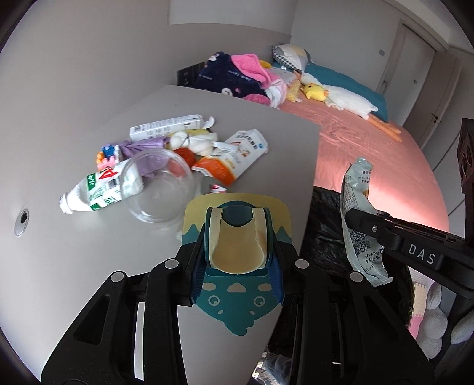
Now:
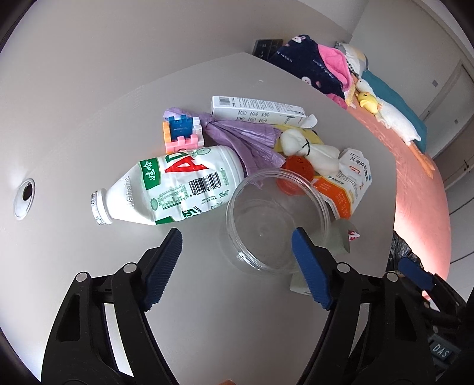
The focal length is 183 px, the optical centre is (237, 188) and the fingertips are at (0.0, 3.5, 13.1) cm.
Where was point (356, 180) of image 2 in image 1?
[231, 149]
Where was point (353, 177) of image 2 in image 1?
[228, 148]
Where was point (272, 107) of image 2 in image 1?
[171, 122]
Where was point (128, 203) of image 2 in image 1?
[78, 199]
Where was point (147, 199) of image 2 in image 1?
[88, 196]
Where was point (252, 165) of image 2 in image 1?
[146, 163]
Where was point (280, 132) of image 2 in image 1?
[170, 137]
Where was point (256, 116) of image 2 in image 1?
[161, 132]
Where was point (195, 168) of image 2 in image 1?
[112, 174]
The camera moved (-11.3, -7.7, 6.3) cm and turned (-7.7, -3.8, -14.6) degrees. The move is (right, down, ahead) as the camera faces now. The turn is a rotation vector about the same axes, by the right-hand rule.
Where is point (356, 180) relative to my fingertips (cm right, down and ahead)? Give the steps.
In image 1: (231, 149)
Lens distortion: too large to triangulate
Depth by eye ≈ 18.2 cm
Right of the camera ≈ 13.9 cm
Down from the camera ≈ -1.0 cm
Offset = (right, down, depth) - fingertips = (13.9, -1.0, 18.2) - (0.0, 3.5, 13.1) = (13.9, -4.5, 5.1) cm
Between the fingers? no
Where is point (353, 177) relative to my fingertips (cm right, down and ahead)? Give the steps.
In image 1: (228, 148)
Lens distortion: too large to triangulate
Depth by eye ≈ 18.1 cm
Right of the camera ≈ 13.3 cm
Down from the camera ≈ -1.3 cm
Offset = (right, down, depth) - fingertips = (13.3, -1.3, 18.1) - (0.0, 3.5, 13.1) = (13.3, -4.8, 5.0) cm
Between the fingers? no
